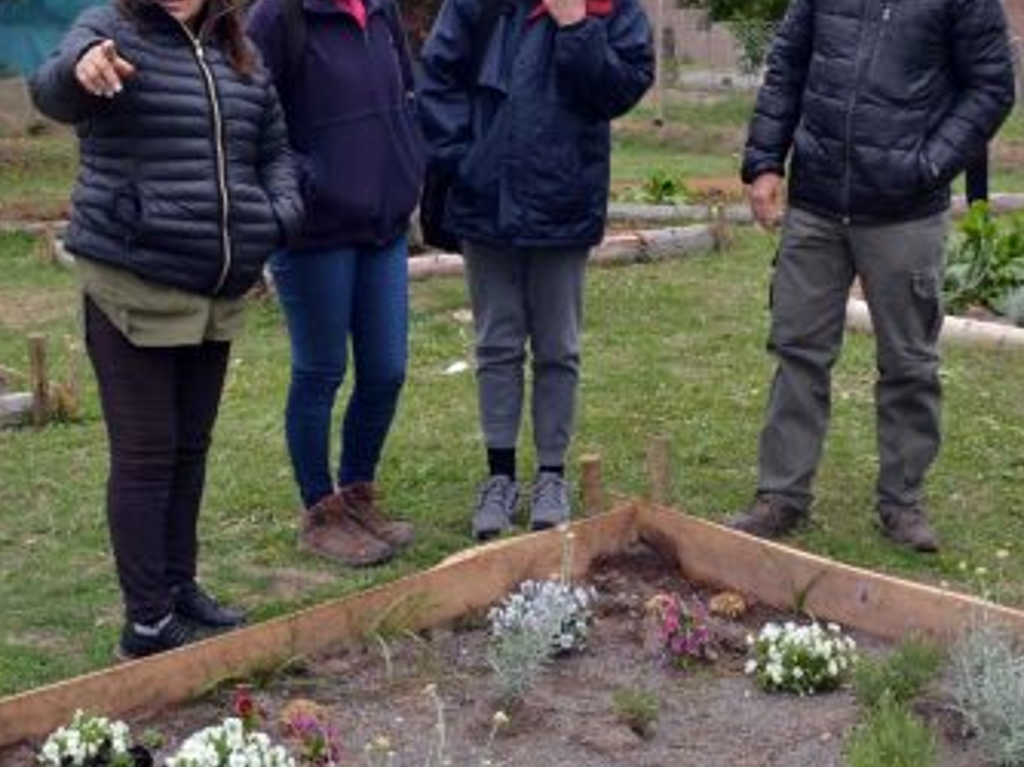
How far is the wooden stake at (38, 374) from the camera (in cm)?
592.0
